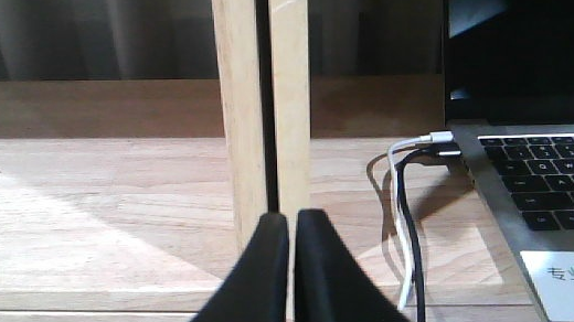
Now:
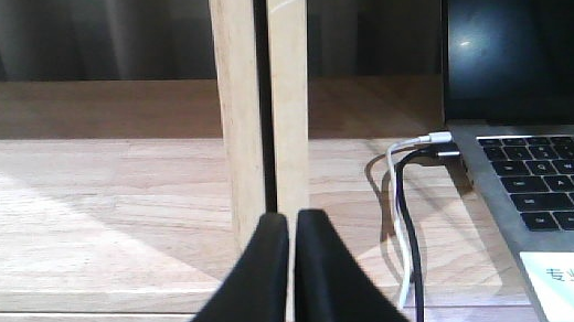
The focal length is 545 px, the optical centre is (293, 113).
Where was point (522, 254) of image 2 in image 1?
[523, 253]
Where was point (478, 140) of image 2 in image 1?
[479, 140]
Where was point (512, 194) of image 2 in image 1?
[513, 194]
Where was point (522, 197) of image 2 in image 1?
[523, 197]
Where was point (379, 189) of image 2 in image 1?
[380, 188]
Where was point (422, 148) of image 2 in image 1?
[423, 147]
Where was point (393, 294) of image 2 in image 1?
[394, 294]
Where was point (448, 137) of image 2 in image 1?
[449, 136]
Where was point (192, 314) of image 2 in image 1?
[194, 313]
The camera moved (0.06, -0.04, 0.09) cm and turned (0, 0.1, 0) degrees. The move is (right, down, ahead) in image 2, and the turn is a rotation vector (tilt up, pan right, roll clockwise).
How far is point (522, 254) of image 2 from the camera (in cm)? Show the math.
Same point in image 1: (523, 253)
Lens distortion: small
Without the rotation = (523, 253) rotated by (0, -0.1, 0) degrees = (522, 253)
Shift in y = 253 - 254 = -1 px, too small to triangulate
Depth by eye ≈ 32.7 cm
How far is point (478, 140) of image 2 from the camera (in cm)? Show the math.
Same point in image 1: (479, 140)
Lens distortion: small
Without the rotation = (479, 140) rotated by (0, -0.1, 0) degrees = (478, 140)
Shift in x = 478 - 478 = 0 px, too small to triangulate
Depth by eye ≈ 43.7 cm
